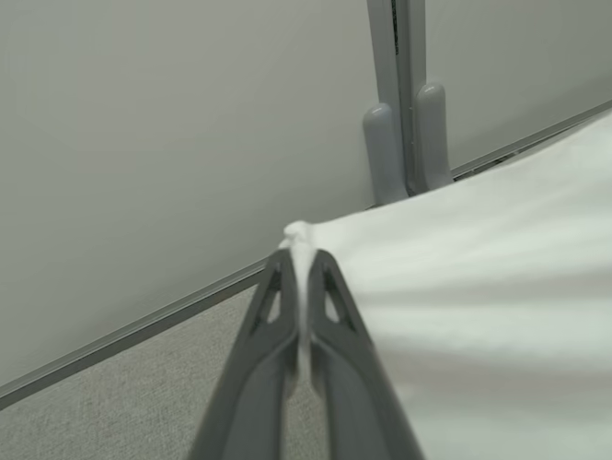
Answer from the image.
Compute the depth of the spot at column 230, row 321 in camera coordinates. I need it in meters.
0.240 m
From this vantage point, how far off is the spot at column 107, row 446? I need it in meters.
0.205 m
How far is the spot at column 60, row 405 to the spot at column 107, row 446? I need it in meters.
0.043 m
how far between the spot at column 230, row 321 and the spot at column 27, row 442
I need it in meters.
0.112 m
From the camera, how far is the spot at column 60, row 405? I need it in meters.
0.229 m
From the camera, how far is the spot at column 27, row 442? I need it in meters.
0.217 m
